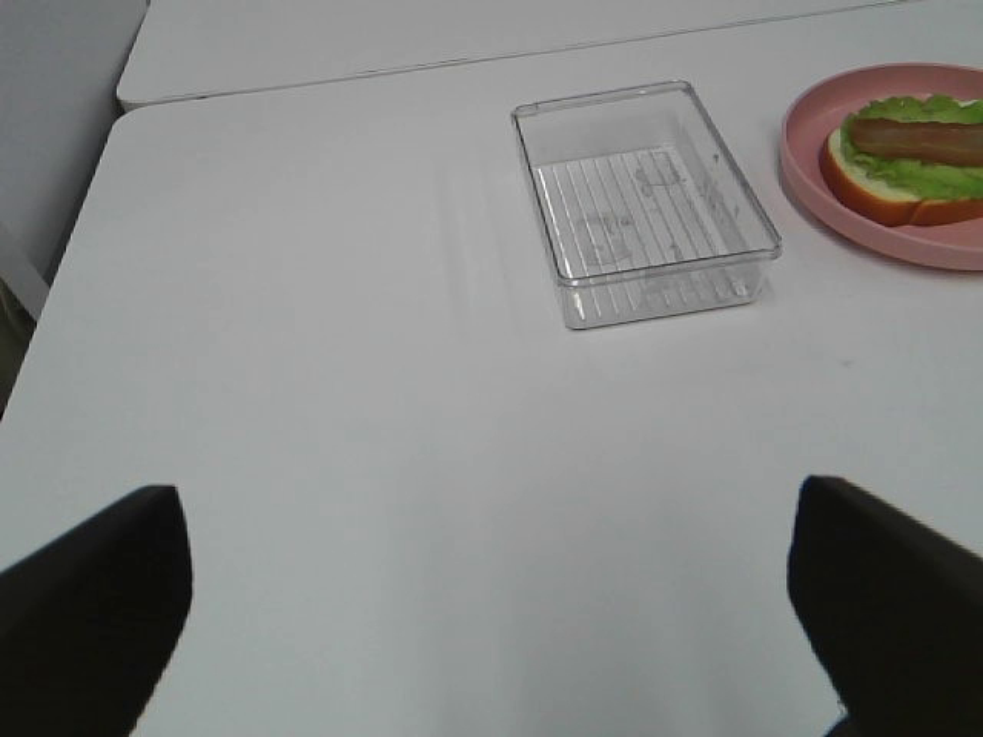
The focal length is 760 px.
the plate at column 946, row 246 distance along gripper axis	14 in
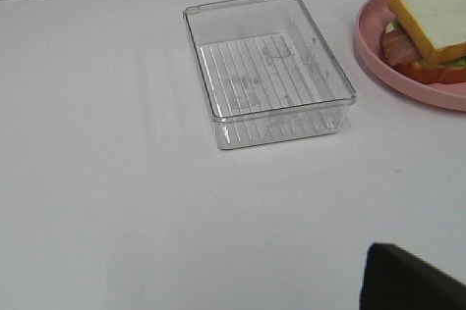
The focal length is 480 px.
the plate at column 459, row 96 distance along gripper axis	14 in
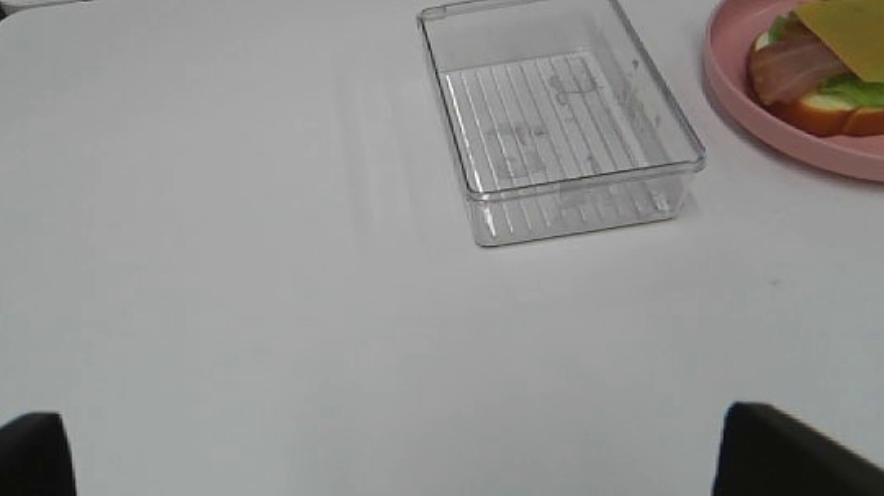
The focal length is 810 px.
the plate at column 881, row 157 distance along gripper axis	14 in
